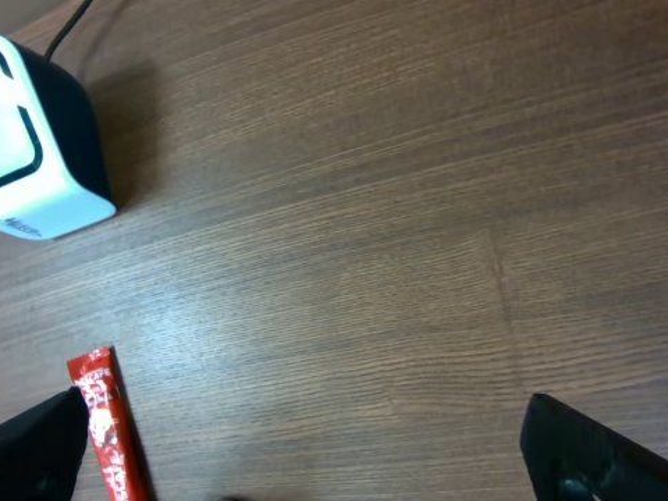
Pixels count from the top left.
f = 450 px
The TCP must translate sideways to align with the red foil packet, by 161 millimetres to the left.
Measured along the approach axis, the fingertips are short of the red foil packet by 197 millimetres.
